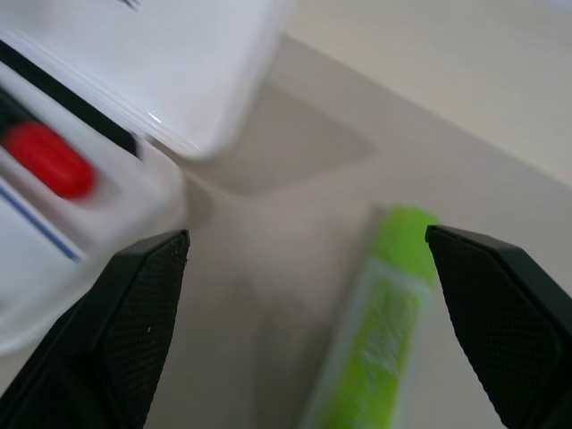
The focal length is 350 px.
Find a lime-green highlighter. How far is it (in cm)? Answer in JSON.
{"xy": [356, 393], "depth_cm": 11.6}
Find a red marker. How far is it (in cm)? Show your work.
Location: (42, 152)
Edges: (36, 176), (64, 141)
Span in pixels = √((64 − 36)² + (176 − 141)²) = 45 px
Physical span ≈ 1.9 cm
Distance = focal length × physical span / span in pixels = 350 × 1.9 / 45 = 14.8 cm
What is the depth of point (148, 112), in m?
0.148
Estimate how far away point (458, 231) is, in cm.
9.2
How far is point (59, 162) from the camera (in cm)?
14.4
